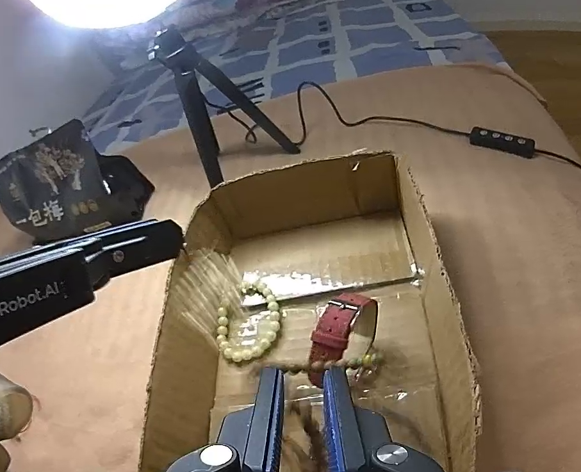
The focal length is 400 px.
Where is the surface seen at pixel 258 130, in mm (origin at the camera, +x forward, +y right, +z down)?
(510, -43, -140)

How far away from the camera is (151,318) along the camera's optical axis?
339 millimetres

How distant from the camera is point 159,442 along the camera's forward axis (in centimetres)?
19.6

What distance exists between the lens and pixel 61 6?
302 millimetres

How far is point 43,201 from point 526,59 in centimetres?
147.3

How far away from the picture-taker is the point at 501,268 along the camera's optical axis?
266 millimetres

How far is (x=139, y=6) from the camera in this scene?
304 millimetres

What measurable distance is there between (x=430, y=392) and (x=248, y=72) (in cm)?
68.4

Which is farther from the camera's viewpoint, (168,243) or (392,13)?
(392,13)

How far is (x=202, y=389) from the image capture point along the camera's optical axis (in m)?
0.251

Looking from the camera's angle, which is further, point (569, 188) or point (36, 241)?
point (36, 241)

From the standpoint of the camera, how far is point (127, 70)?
43.47 inches

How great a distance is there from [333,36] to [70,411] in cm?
79.1

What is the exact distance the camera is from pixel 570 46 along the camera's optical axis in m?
1.138

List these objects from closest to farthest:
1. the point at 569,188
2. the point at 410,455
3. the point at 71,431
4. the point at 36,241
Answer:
the point at 410,455, the point at 71,431, the point at 569,188, the point at 36,241

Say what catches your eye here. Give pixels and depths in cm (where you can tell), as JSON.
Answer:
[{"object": "red watch strap", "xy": [337, 332], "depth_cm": 20.4}, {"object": "pale bead bracelet", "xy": [250, 326]}, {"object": "box", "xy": [426, 280]}, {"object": "blurred brown strand", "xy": [316, 456]}, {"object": "brown blanket", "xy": [567, 268], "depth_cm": 24.6}]

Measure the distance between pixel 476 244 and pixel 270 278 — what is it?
16.7 cm

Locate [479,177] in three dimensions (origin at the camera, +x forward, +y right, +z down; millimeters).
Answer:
(338, 176, -59)
